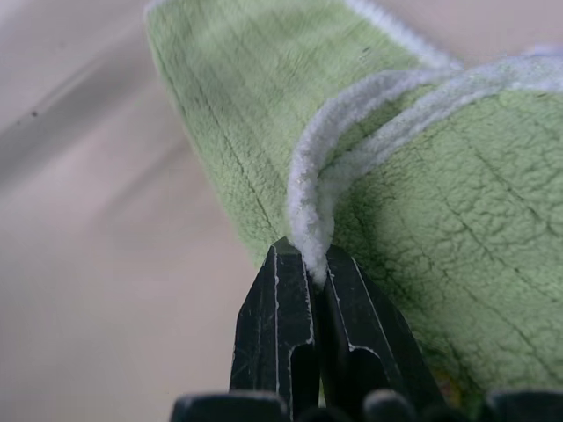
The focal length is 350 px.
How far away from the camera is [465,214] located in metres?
0.087

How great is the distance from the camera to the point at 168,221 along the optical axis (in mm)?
165

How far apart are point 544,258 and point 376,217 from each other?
0.128 ft

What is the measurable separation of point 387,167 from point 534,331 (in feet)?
0.171

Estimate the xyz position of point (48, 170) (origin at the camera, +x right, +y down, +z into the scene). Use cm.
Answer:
(-15.1, -2.7, 22.8)

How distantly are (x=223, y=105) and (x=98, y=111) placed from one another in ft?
0.409

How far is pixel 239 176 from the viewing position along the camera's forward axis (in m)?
0.122

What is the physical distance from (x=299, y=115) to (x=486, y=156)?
5.8cm

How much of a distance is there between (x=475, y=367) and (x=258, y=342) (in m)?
0.051

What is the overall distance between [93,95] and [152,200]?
0.407 feet

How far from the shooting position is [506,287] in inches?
3.12

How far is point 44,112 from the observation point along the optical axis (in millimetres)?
262

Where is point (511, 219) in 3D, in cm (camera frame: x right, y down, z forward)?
(5.5, 0.2, 8.2)

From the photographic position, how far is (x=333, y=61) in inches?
5.05

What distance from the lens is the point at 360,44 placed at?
0.131m

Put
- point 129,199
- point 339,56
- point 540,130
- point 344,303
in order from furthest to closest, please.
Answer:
1. point 129,199
2. point 339,56
3. point 540,130
4. point 344,303

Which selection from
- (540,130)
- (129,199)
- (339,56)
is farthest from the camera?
(129,199)

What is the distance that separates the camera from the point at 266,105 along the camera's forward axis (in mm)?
135

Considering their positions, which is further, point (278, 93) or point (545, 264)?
point (278, 93)

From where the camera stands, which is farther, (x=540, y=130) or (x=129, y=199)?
(x=129, y=199)

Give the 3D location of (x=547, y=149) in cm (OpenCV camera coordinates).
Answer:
(6.6, -1.5, 8.5)

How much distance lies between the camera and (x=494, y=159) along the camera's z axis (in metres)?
0.089

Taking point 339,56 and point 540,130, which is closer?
point 540,130
